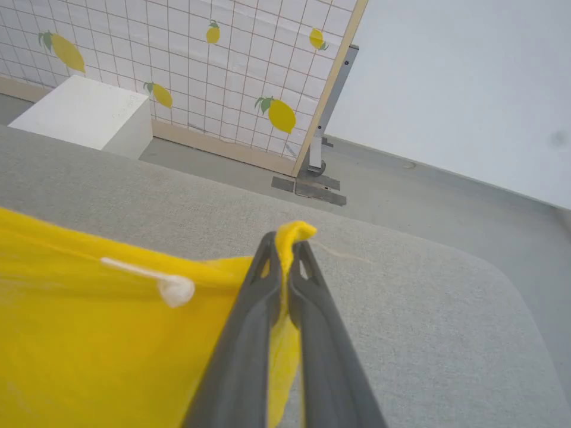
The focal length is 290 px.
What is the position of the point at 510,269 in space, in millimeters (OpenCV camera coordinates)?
(739, 183, 979)

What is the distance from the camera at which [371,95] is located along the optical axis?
91.6 centimetres

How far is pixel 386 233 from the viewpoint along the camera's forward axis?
0.421 meters

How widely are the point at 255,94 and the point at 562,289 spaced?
3.837ft

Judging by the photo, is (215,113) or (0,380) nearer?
(0,380)

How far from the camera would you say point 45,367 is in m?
0.190

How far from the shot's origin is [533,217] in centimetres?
118.6

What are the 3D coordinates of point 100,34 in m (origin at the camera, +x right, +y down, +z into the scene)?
(-0.458, -0.447, 0.694)

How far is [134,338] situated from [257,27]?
0.677 metres

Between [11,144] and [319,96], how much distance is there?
2.076 ft

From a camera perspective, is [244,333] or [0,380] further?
[0,380]

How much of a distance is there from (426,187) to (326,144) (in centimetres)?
40.7

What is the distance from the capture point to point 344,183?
102.3 cm

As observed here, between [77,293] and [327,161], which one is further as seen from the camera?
[327,161]

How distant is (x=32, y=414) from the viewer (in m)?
0.178

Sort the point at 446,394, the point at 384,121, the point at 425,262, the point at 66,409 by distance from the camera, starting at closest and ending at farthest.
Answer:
the point at 66,409, the point at 446,394, the point at 425,262, the point at 384,121

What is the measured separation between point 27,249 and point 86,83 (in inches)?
30.57

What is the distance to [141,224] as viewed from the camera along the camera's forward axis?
12.19 inches

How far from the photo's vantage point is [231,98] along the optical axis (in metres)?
0.786

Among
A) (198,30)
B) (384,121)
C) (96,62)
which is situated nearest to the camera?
(198,30)

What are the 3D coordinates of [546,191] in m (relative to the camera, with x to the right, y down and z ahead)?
(0.976, -0.086, 1.110)

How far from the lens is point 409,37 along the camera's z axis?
30.91 inches

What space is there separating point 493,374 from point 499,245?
0.888 metres
